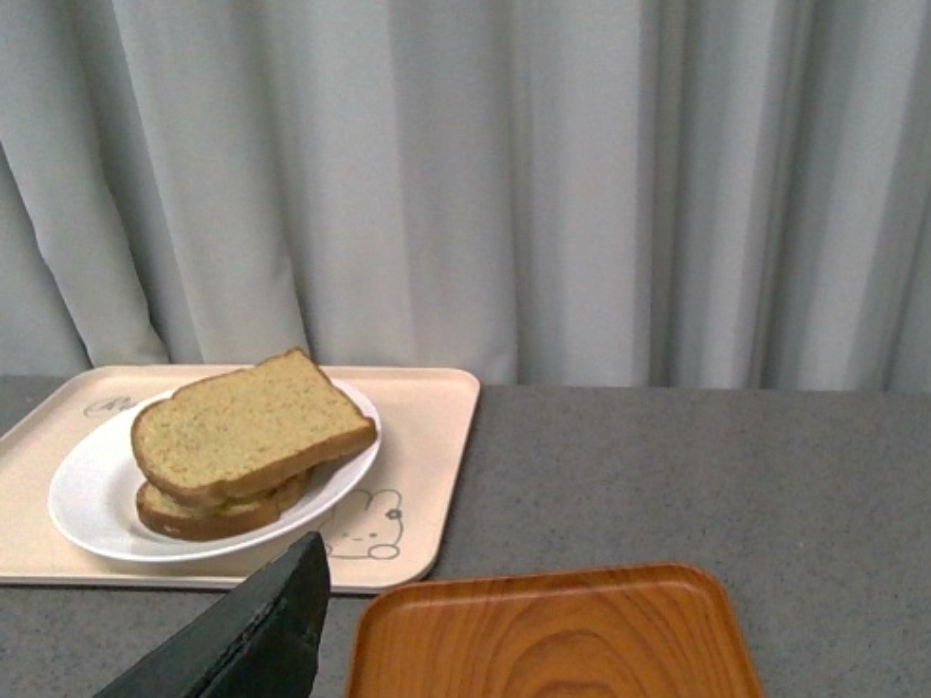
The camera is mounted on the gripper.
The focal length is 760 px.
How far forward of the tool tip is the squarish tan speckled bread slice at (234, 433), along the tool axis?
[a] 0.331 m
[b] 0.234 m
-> [a] 0.331 m
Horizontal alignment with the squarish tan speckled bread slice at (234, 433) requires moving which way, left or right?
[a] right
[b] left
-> [b] left
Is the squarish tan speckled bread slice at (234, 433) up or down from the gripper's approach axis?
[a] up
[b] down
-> [b] down
